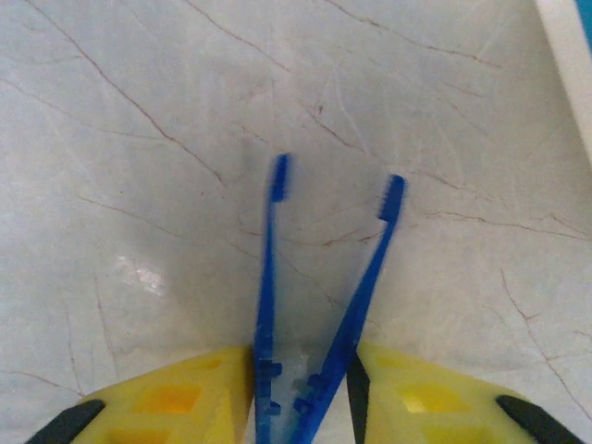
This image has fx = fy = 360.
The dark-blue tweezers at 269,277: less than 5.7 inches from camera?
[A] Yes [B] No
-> [A]
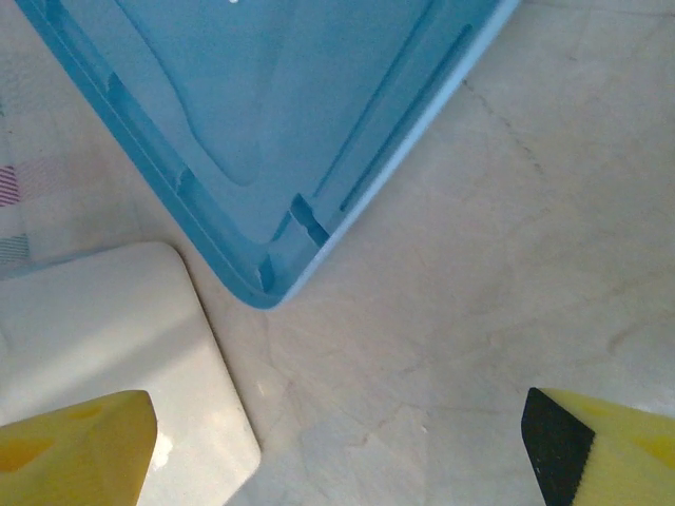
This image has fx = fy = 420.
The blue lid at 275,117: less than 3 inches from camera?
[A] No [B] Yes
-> [A]
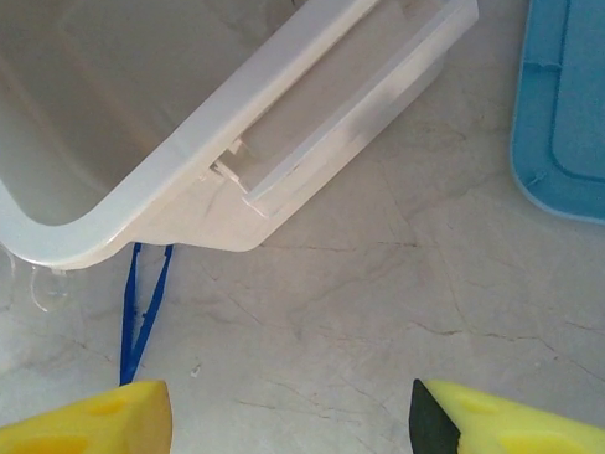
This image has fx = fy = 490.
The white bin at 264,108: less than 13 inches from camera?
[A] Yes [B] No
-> [A]
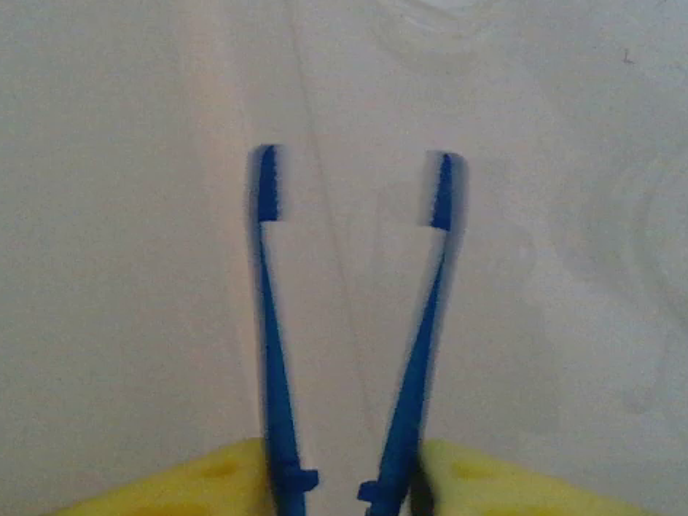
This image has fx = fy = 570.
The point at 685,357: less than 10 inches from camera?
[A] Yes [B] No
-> [A]
